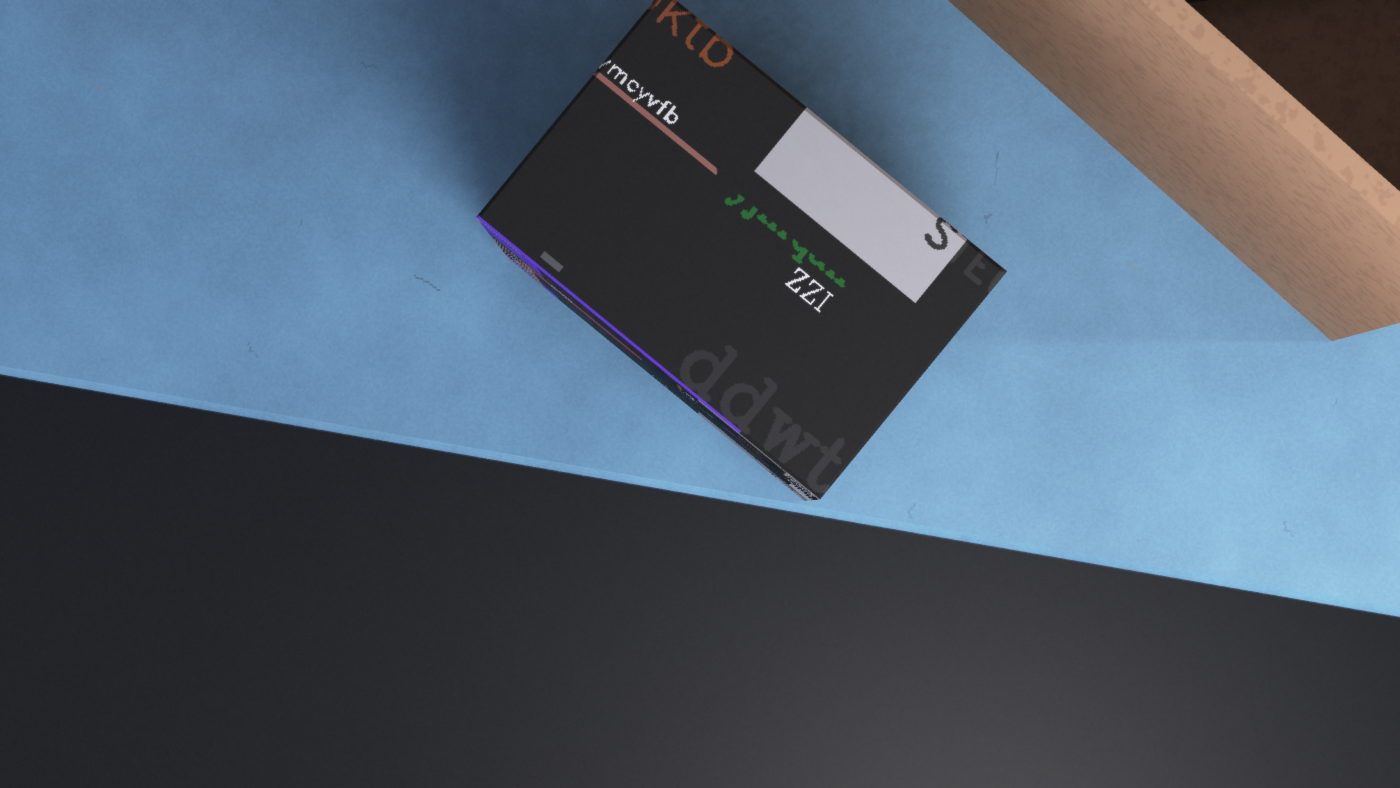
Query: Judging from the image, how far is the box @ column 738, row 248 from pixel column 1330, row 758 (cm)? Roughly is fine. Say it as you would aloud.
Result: Ninety-one centimetres
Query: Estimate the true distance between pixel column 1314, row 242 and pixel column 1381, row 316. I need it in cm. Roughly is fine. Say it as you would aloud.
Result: Three centimetres
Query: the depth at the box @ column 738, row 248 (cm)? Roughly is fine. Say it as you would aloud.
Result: Ninety-nine centimetres
